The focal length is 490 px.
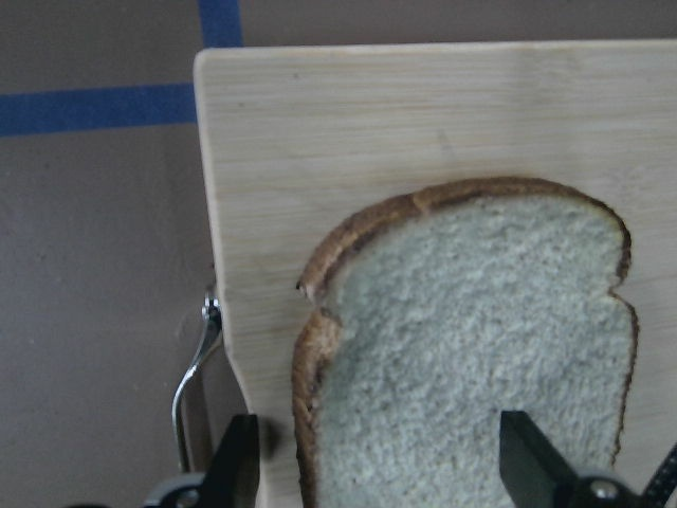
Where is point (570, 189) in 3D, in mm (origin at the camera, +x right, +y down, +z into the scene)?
(65, -17, 141)

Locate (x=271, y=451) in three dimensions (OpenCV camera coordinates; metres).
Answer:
(-0.023, 0.062, 0.150)

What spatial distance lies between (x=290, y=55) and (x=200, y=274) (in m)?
0.066

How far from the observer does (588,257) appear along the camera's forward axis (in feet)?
0.452

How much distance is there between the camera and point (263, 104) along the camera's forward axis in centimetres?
12.0

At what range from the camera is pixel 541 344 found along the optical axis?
0.143 m

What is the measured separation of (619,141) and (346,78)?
0.085 meters

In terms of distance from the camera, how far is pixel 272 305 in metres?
0.136

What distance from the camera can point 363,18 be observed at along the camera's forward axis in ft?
0.431

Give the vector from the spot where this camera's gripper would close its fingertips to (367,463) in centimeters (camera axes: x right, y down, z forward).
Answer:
(-0.4, 0.3, -1.5)

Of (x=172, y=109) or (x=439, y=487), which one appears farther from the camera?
(x=439, y=487)

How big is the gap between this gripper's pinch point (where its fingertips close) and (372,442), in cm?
1.8

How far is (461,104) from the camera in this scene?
0.430ft

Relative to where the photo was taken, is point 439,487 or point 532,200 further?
point 439,487

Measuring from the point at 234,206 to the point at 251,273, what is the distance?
0.062 feet

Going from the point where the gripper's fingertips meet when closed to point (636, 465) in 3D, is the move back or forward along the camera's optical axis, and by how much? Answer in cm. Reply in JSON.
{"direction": "forward", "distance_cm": 3.0}

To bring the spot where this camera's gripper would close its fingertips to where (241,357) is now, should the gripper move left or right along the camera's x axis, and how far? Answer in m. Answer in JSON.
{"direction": "left", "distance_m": 0.040}

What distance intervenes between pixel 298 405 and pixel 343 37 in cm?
10.3

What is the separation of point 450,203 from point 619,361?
0.078m

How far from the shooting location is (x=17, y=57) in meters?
0.118

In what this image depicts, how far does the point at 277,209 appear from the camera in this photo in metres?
0.128

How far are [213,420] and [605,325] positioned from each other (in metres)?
0.126

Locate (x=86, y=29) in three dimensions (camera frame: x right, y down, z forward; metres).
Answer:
(-0.063, -0.054, 0.119)

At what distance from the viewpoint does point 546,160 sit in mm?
141
